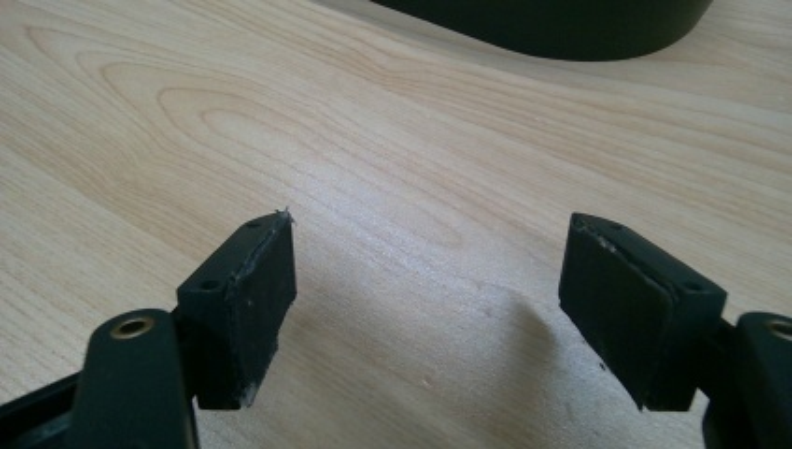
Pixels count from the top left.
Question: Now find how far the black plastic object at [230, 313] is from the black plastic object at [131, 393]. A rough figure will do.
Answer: 20 mm

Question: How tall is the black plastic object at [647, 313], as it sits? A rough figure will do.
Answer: 38 mm

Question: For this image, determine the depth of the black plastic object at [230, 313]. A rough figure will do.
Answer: 75 mm

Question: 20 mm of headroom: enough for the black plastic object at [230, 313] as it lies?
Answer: no

